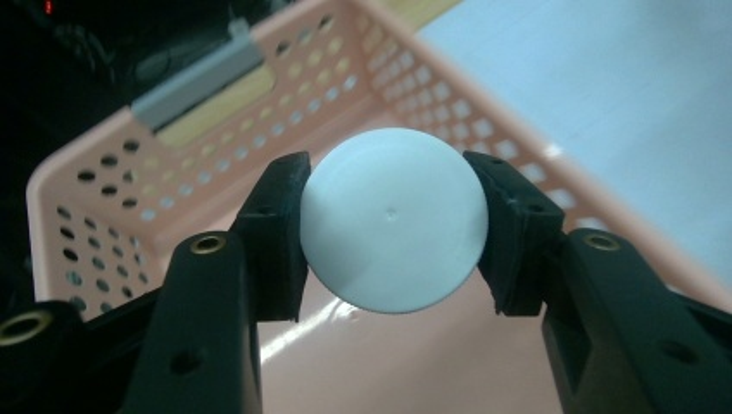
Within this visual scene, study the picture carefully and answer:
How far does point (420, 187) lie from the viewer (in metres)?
0.091

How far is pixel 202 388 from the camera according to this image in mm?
47

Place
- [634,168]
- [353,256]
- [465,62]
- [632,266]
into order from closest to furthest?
1. [632,266]
2. [353,256]
3. [634,168]
4. [465,62]

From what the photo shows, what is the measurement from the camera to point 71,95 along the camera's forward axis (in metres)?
1.074

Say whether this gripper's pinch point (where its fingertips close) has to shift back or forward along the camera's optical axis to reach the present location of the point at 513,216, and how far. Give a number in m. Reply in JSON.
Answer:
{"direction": "back", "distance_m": 0.027}

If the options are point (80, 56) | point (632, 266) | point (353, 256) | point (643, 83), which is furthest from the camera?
point (80, 56)

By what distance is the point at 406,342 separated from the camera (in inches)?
7.68

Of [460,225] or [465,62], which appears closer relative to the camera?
[460,225]

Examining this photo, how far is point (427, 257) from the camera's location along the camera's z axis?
0.089 m

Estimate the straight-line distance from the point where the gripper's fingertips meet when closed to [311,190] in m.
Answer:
0.023

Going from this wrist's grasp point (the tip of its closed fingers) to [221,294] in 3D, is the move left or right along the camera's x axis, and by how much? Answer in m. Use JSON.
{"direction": "left", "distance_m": 0.029}

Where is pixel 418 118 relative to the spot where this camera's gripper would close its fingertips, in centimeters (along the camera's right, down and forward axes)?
(2.7, -5.0, 11.9)

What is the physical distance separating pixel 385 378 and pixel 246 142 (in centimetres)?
17.0

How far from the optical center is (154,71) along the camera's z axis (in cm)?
151.4

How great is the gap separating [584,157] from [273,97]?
193 mm

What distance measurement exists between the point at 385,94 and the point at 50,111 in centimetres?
114.3

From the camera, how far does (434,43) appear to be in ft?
0.953

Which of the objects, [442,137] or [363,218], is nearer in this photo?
[363,218]

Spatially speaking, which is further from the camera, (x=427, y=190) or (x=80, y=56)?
(x=80, y=56)

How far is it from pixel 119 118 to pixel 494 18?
268mm

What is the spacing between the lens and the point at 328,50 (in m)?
0.236

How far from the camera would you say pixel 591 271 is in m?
0.066

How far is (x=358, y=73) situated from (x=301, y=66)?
42 millimetres

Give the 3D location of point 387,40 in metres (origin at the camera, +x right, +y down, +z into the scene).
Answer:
(0.011, -0.091, 0.203)

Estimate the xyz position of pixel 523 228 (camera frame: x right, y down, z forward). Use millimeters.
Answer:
(33, 4, 78)

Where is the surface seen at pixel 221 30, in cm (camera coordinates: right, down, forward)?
(-58.4, -71.7, 150.3)

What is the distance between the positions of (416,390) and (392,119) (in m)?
0.171
